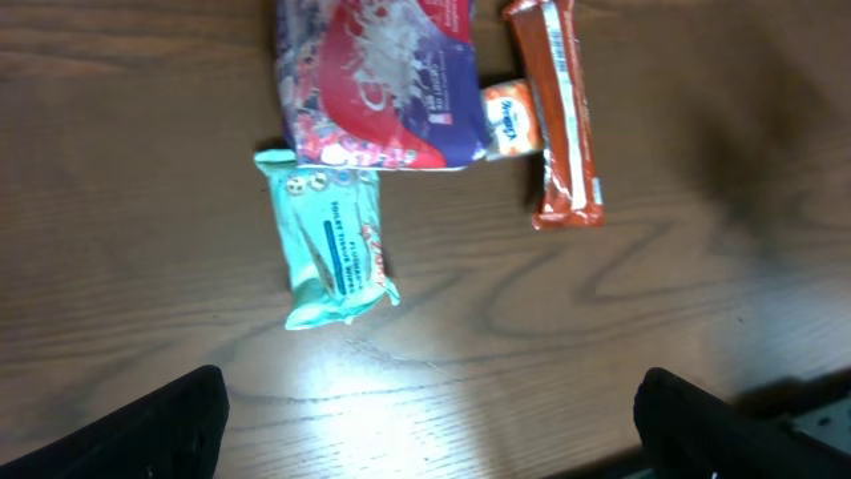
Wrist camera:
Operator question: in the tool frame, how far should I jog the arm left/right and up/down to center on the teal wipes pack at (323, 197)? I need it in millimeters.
Left 68mm / down 27mm.
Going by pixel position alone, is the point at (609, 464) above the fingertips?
No.
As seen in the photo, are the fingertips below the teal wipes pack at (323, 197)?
Yes.
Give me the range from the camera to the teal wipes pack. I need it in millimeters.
281mm.
